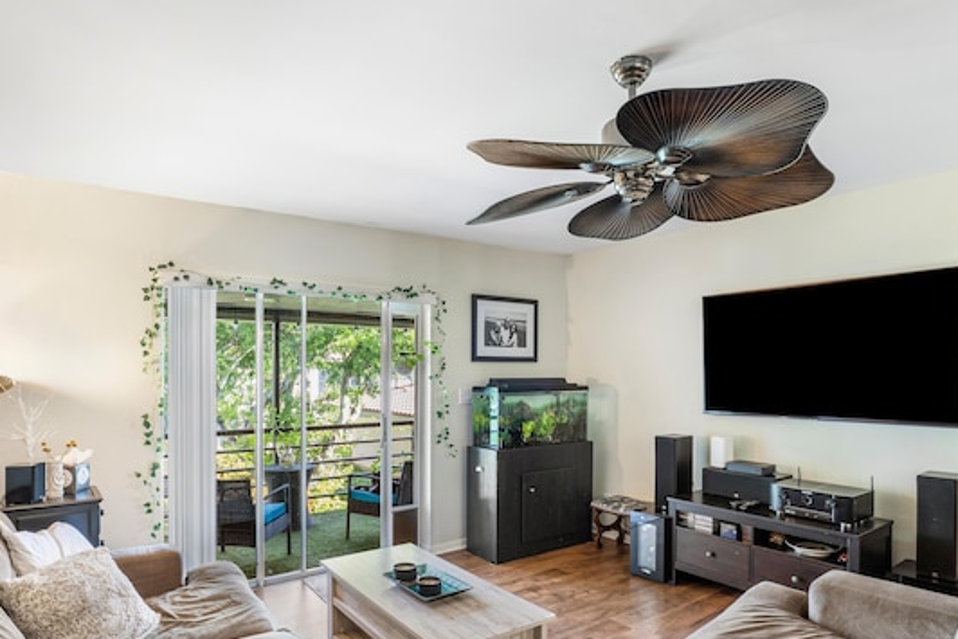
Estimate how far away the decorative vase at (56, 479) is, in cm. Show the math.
Endpoints: (55, 458), (55, 500)
Real size ~ 21.9 cm
Size in the image = 500 - 458 = 42 px
Focal length ~ 560 px
Depth = focal length * real size / size in the image = 560 * 21.9 / 42 = 292.0 cm
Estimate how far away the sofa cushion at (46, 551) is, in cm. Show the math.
Endpoints: (6, 547), (94, 547)
Real size ~ 33.7 cm
Size in the image = 94 - 6 = 88 px
Depth = focal length * real size / size in the image = 560 * 33.7 / 88 = 214.5 cm
